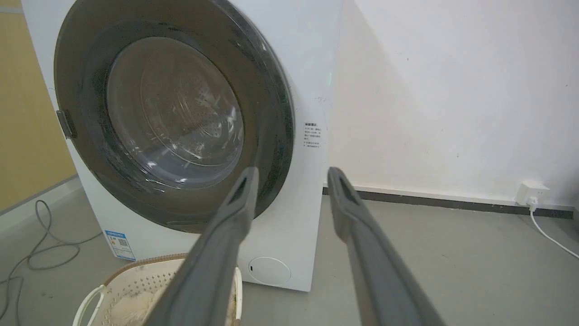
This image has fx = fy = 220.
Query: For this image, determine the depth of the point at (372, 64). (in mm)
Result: 812 mm
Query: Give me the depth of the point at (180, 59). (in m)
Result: 0.401 m
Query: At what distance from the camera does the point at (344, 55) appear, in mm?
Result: 803 mm
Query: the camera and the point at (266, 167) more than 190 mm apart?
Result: yes
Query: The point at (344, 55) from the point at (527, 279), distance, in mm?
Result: 976 mm
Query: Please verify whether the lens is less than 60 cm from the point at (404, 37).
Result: no
